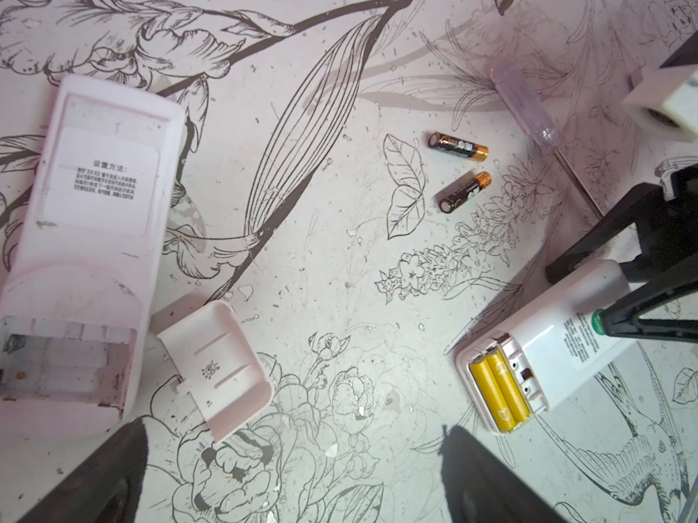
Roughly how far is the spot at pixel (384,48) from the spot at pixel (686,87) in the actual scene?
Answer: Approximately 156 mm.
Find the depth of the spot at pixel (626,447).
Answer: Close to 290 mm.
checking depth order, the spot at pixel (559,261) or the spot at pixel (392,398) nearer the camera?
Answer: The nearer one is the spot at pixel (392,398).
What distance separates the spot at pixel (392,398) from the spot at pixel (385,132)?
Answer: I get 156 mm.
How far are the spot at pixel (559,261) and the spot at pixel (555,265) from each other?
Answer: 4 mm or so.
